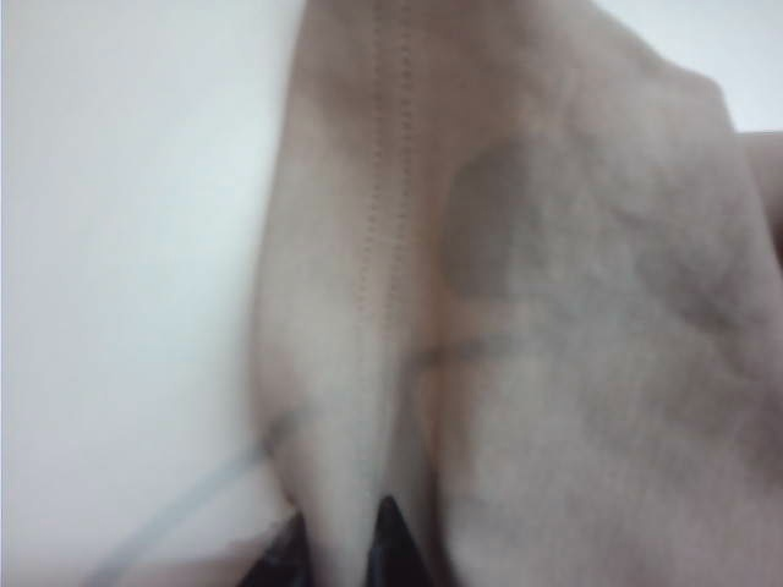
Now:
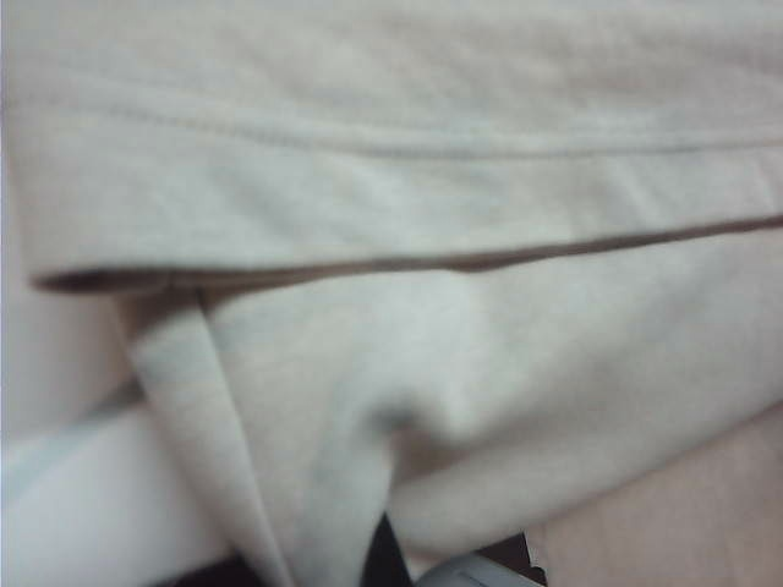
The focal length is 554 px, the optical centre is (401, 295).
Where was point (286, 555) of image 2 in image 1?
moved
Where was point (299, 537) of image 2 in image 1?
moved
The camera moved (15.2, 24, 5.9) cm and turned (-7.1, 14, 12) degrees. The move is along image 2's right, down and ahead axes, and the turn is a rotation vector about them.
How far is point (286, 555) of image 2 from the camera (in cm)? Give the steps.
Same point in image 1: it moved, so can't triangulate
Depth by eye: about 8.3 cm
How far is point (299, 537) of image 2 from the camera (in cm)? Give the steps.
Same point in image 1: it moved, so can't triangulate
Depth by eye: about 8.5 cm
